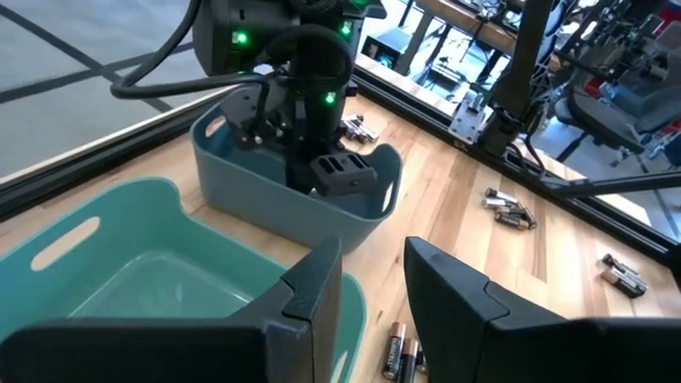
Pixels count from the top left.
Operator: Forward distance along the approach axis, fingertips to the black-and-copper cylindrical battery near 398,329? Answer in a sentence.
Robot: It's 16.4 cm.
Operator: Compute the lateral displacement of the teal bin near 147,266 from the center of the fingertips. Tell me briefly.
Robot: Around 17.8 cm to the left.
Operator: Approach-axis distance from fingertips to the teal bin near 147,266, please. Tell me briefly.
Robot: 15.6 cm along the approach axis.
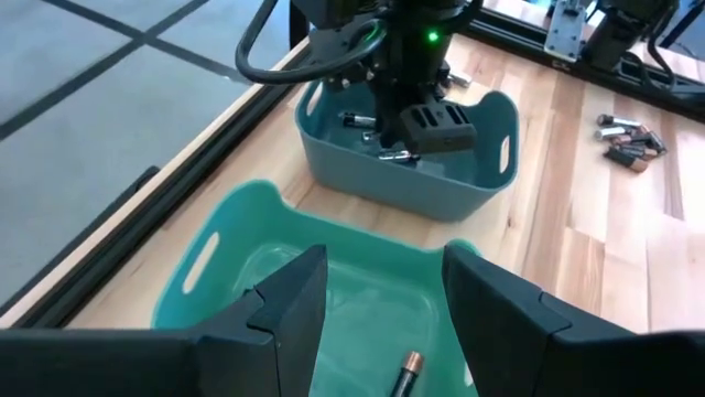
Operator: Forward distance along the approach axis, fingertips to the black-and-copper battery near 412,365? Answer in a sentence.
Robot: It's 12.3 cm.
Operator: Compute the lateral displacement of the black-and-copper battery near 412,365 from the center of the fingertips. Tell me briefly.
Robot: Around 3.4 cm to the right.
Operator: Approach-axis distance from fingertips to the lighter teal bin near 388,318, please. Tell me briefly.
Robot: 15.6 cm along the approach axis.
